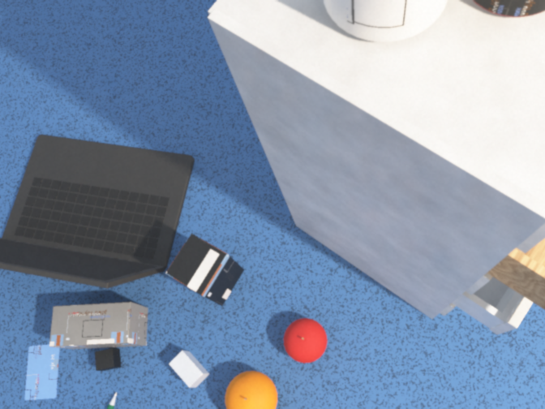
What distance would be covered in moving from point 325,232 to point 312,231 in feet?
0.222

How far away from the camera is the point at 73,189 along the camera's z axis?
100.3cm

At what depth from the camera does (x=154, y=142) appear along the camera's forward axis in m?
1.022

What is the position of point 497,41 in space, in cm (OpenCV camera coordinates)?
(15.1, -10.9, 35.8)

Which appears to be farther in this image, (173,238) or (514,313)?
(173,238)

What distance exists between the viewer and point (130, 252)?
3.113 ft

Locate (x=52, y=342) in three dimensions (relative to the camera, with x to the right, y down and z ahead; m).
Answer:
(-0.338, 0.211, 0.858)

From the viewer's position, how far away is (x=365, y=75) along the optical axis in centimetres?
36.6

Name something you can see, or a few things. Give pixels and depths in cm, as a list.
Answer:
- laptop (88, 214): 98.3 cm
- block (189, 368): 84.7 cm
- box (99, 325): 85.4 cm
- card (42, 372): 92.1 cm

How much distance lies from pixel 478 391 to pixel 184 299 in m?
0.486

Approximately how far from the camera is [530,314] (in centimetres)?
82.8

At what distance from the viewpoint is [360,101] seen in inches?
14.16

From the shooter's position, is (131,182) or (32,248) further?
(131,182)

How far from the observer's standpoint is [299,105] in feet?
1.403

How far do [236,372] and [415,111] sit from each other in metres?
0.633

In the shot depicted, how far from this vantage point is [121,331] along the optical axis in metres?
0.846

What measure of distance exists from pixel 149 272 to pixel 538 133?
0.667 m
